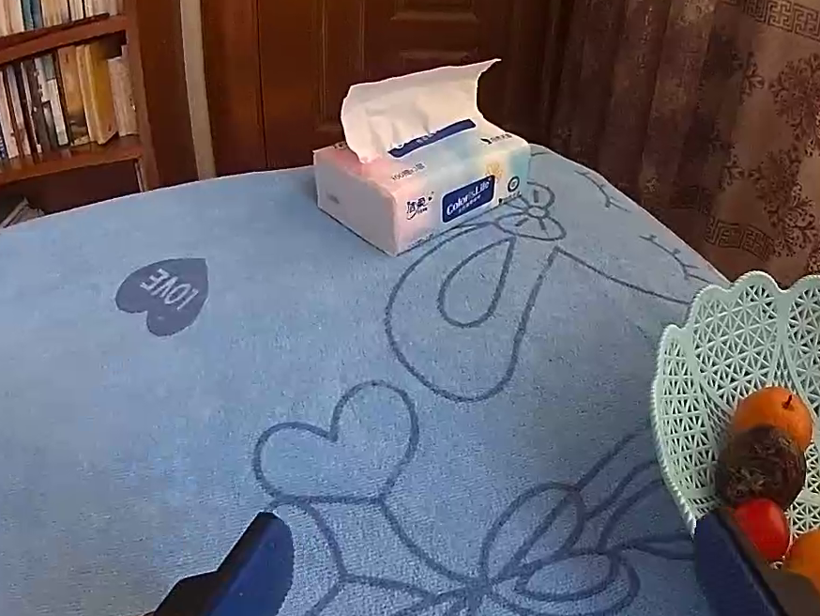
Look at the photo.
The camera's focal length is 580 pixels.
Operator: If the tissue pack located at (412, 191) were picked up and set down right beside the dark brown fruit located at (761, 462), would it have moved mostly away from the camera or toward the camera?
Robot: toward the camera
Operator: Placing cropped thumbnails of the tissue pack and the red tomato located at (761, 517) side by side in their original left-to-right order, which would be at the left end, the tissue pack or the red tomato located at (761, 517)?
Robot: the tissue pack
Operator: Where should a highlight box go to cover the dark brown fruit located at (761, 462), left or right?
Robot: right
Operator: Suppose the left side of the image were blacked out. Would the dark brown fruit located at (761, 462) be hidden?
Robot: no
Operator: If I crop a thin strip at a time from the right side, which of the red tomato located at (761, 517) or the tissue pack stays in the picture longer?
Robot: the tissue pack
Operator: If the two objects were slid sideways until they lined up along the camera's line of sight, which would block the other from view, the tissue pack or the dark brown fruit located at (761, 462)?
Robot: the dark brown fruit
